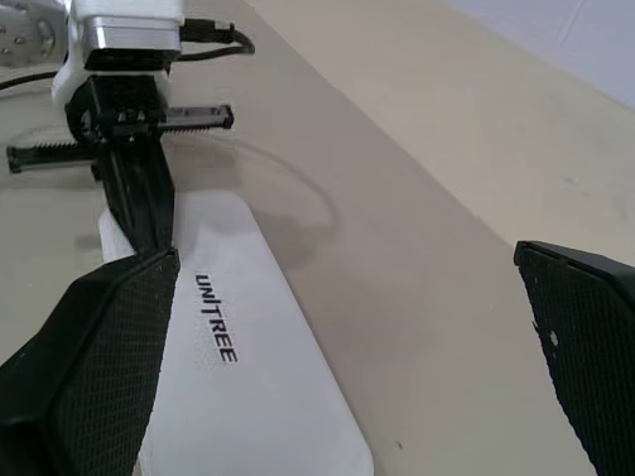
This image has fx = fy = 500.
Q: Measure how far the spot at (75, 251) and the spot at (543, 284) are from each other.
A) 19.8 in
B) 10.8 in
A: B
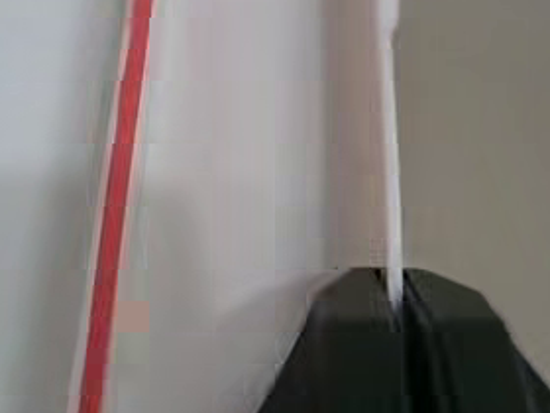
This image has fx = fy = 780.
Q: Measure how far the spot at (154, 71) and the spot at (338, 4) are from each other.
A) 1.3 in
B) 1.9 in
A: A
